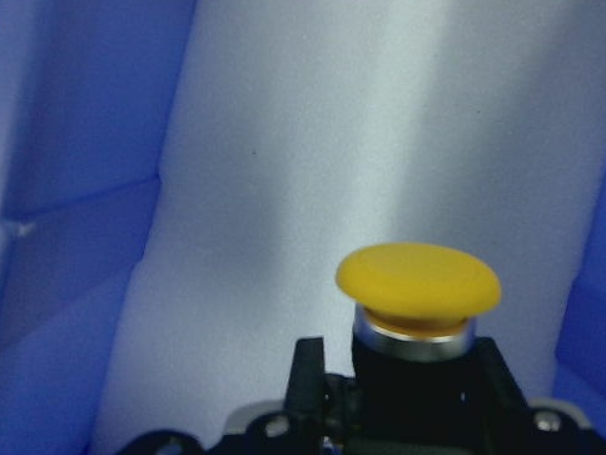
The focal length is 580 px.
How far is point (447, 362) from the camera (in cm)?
13.9
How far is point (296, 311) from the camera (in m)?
0.232
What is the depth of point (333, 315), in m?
0.233
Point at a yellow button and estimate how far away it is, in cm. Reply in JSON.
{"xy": [422, 286], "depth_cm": 14.3}
